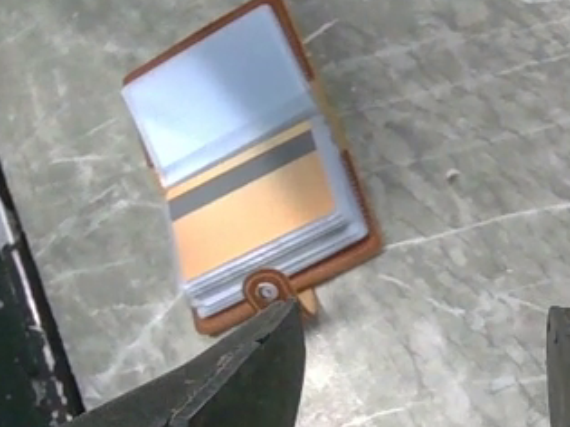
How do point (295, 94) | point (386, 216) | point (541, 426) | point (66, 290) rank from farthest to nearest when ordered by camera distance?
1. point (66, 290)
2. point (295, 94)
3. point (386, 216)
4. point (541, 426)

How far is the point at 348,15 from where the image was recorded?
16.77 inches

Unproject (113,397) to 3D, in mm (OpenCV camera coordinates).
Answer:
(-85, 94, 424)

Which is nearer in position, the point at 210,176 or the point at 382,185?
the point at 382,185

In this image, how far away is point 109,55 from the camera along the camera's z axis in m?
0.500

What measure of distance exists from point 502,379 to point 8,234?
0.997 ft

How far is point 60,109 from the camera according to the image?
1.656 ft

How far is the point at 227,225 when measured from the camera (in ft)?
1.318

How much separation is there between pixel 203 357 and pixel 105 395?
32.5 centimetres

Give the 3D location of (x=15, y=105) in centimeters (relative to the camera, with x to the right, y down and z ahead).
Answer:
(-16.0, -6.6, 52.4)

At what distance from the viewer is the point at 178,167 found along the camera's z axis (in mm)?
426

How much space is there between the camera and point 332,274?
383mm

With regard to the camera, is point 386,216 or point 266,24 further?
point 266,24

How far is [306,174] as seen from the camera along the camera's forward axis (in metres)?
0.389

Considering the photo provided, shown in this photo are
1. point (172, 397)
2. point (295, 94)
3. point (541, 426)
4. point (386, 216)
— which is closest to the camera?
point (172, 397)

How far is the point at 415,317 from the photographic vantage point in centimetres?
35.7

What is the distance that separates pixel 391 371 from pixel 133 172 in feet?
0.636

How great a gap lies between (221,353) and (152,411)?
25 millimetres

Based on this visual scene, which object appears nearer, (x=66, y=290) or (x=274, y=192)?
(x=274, y=192)

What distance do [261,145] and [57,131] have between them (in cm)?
15.3

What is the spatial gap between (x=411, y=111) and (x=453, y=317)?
0.353 feet

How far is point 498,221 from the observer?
350 mm

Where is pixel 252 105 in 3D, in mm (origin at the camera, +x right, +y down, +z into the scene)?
(-15, -55, 413)
